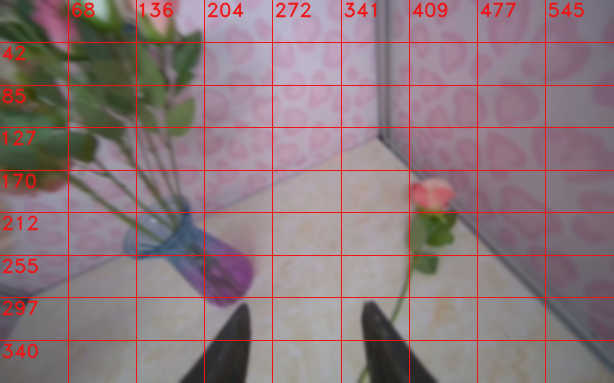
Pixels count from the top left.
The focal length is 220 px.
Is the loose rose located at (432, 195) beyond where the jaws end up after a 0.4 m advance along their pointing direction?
no
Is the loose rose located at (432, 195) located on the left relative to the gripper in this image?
no
